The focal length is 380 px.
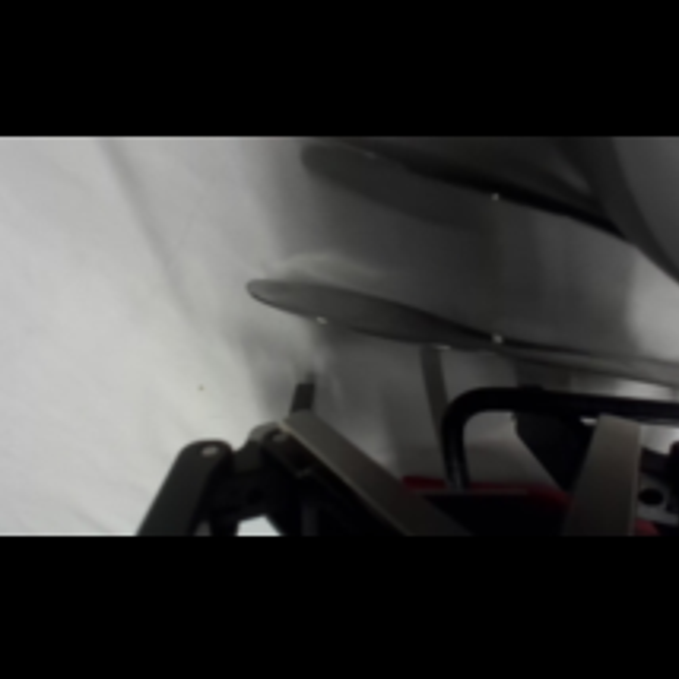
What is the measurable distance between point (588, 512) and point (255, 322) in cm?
12.6

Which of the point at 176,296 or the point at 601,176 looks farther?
the point at 176,296

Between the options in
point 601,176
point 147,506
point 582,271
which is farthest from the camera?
point 147,506

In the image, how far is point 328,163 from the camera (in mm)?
135

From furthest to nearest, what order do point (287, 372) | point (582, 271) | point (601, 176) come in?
point (287, 372)
point (582, 271)
point (601, 176)

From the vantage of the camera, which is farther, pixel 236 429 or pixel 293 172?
pixel 236 429

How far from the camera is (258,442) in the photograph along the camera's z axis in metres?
0.108

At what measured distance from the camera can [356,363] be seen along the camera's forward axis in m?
0.162

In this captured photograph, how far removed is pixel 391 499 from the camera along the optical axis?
78 mm

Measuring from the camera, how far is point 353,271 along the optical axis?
0.484ft

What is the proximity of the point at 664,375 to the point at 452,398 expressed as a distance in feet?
0.265

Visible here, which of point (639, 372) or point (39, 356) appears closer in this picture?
point (639, 372)

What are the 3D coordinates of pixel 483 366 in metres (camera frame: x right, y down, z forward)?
(0.059, 0.011, 0.157)

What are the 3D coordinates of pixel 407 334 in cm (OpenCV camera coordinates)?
(2.7, -0.2, 15.3)

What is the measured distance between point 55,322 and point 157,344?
4.5 centimetres

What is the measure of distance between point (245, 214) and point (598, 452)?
0.433 ft

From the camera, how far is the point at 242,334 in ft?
0.530

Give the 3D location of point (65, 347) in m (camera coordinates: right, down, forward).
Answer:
(-0.122, 0.004, 0.171)

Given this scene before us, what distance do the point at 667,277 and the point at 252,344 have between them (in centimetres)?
16.0

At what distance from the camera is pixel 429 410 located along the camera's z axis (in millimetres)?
168

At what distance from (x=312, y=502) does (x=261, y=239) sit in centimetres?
9.7

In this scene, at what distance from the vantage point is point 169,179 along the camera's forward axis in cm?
14.1

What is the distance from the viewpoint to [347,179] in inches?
5.35
